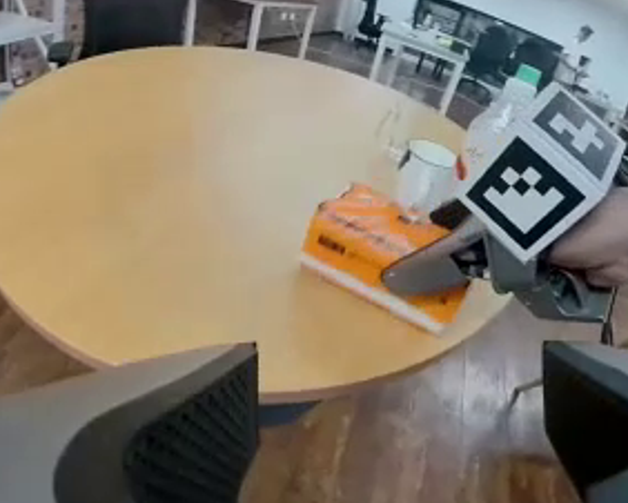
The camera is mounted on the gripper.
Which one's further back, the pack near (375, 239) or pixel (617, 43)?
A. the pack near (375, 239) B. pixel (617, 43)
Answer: B. pixel (617, 43)
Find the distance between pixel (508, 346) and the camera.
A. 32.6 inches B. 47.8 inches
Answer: B. 47.8 inches
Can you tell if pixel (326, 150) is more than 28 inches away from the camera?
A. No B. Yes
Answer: A. No
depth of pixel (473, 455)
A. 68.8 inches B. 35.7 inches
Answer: B. 35.7 inches
